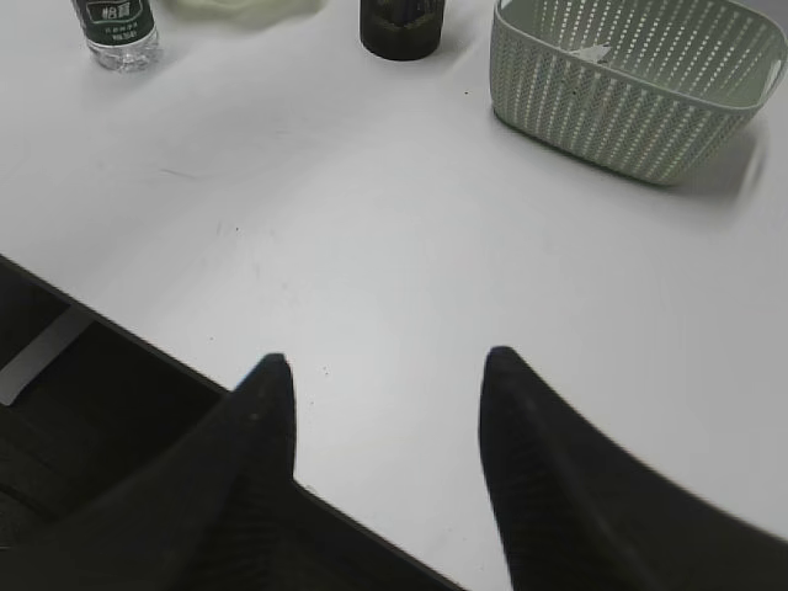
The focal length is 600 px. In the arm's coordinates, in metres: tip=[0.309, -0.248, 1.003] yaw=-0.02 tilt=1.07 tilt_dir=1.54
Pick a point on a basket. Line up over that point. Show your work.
Basket: pixel (638, 86)
Going straight down, the gripper lands: below the image
Offset right in the image: about 0.173 m
Offset up in the image: about 0.289 m
Image right, in the arm's axes = (cos(yaw), sin(yaw)) = (cos(-0.02), sin(-0.02)) = (1.000, -0.020)
Image up, in the arm's axes = (-sin(yaw), cos(yaw)) = (0.020, 1.000)
Move = offset right * image right + offset up * image up = 0.173 * (1.000, -0.020) + 0.289 * (0.020, 1.000) = (0.179, 0.286) m
New position = tip + move = (0.309, -0.248) + (0.179, 0.286) = (0.488, 0.038) m
Distance to move = sqrt(0.179^2 + 0.286^2) = 0.337 m
Lined up before moving (within 0.02 m)? 0.337 >= 0.02, so no
